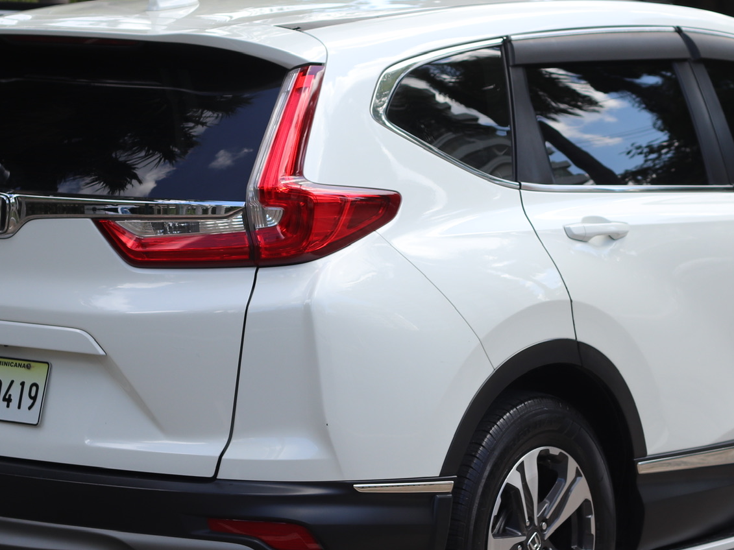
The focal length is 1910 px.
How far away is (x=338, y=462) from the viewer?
440 cm

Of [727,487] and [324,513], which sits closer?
[324,513]

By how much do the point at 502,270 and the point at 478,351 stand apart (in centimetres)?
24

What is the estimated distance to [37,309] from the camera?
4545mm

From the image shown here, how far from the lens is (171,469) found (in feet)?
14.5

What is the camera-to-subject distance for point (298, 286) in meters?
4.36

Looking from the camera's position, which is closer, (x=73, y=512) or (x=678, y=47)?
(x=73, y=512)

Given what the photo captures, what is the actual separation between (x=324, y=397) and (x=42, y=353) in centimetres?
71

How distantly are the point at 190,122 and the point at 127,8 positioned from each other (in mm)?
720

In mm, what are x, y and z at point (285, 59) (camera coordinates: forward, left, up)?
(4598, 193, 513)

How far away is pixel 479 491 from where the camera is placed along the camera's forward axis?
4.65 meters

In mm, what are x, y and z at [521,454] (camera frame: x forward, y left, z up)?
(4791, -390, -455)

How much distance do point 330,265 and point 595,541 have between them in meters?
1.20

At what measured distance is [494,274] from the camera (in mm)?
4698

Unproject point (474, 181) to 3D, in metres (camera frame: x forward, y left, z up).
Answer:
(4.82, -0.27, 0.23)

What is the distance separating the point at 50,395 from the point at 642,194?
174 centimetres

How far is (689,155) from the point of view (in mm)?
5498

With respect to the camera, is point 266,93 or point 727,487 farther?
point 727,487

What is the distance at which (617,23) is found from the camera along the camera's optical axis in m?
5.47

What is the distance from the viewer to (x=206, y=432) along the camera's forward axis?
4422 mm

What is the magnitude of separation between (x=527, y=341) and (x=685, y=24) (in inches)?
55.2
